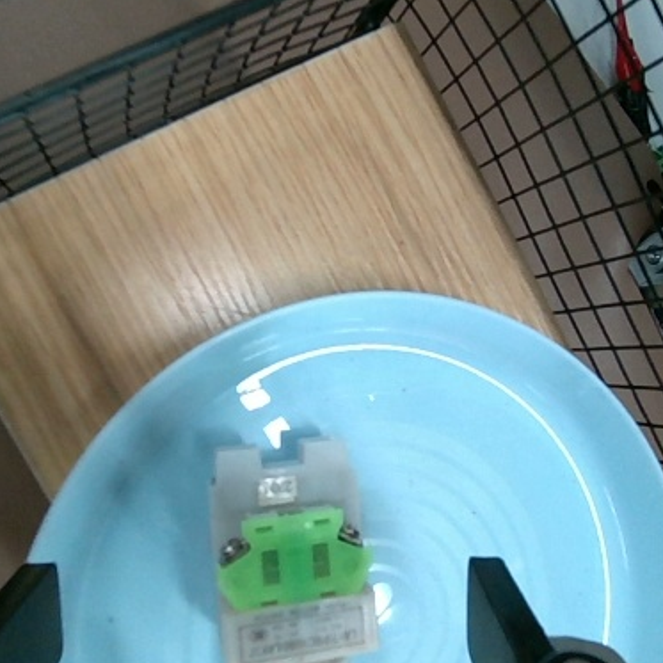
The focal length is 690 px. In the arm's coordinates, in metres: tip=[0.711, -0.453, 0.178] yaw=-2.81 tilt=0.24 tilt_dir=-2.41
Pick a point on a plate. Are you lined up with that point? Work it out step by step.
Plate: at (493, 448)
Going straight down, the gripper lands at: (268, 575)
Offset right in the picture ≈ 0.071 m
Offset up in the picture ≈ 0.022 m
Picture right, in the arm's axes = (cos(yaw), sin(yaw)) = (cos(-2.81), sin(-2.81)) = (-0.946, -0.326)
Picture up, in the arm's axes = (-sin(yaw), cos(yaw)) = (0.326, -0.946)
Move = offset right × picture right + offset up × picture up = 0.071 × (-0.946, -0.326) + 0.022 × (0.326, -0.946) = (-0.060, -0.044) m
Goal = tip + move = (0.711, -0.453) + (-0.060, -0.044) = (0.651, -0.497) m
Length of the move = √((-0.060)² + (-0.044)²) = 0.074 m
Lined up (within 0.02 m)? 0.074 ≥ 0.02, so no
